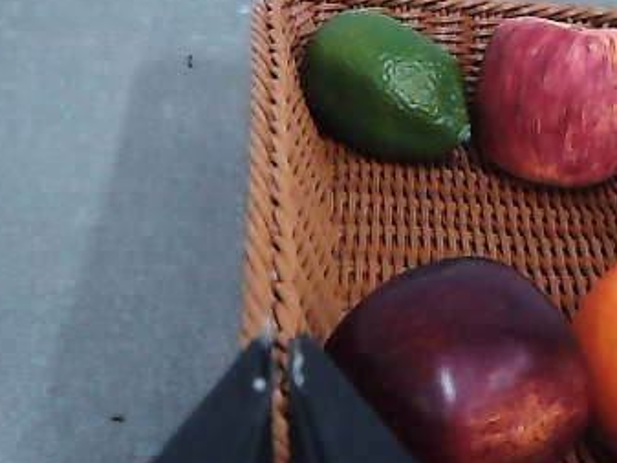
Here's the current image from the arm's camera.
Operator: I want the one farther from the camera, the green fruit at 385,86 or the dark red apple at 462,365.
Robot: The green fruit.
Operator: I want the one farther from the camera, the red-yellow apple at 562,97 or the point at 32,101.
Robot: The point at 32,101.
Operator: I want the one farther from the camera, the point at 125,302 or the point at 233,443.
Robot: The point at 125,302.
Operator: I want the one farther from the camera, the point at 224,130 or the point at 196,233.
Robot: The point at 224,130.
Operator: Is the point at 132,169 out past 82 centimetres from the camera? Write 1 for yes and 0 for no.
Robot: 0
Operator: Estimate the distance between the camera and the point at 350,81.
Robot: Approx. 35.1 centimetres.
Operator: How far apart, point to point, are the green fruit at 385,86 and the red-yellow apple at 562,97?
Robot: Approx. 7.0 centimetres.
